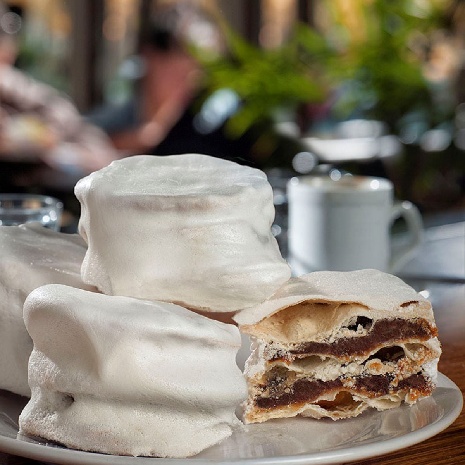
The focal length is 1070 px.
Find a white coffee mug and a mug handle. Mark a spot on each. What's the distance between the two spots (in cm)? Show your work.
White coffee mug: pixel (347, 223), depth ≈ 81.7 cm
Mug handle: pixel (412, 229), depth ≈ 85.0 cm
Gap across the image ≈ 5.6 cm
Depth gap = 85.0 - 81.7 = 3.3 cm
Total distance = √(gap across the image² + depth gap²) = √(5.6² + 3.3²) = 6.5 cm
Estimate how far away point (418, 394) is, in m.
0.541
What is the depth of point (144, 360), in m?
0.479
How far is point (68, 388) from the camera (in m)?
0.485
